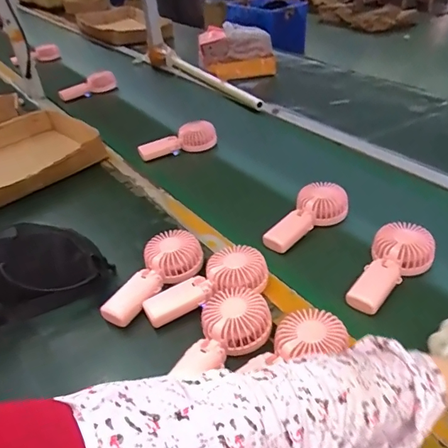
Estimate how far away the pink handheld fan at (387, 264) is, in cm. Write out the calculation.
Edge pixels: (415, 224), (370, 315)
Physical span ≈ 15.0 cm
Apparent span = √((415 - 370)² + (315 - 224)²) = 102 px
Focal length ≈ 450 px
Depth = focal length × physical span / apparent span = 450 × 15.0 / 102 = 66.2 cm
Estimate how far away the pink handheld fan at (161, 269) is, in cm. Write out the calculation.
Edge pixels: (100, 312), (197, 239)
Physical span ≈ 17.8 cm
Apparent span = √((197 - 100)² + (312 - 239)²) = 121 px
Depth = focal length × physical span / apparent span = 450 × 17.8 / 121 = 66.2 cm
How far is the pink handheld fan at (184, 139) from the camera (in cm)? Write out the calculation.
Edge pixels: (138, 152), (216, 132)
Physical span ≈ 18.7 cm
Apparent span = √((216 - 138)² + (152 - 132)²) = 81 px
Depth = focal length × physical span / apparent span = 450 × 18.7 / 81 = 103.9 cm
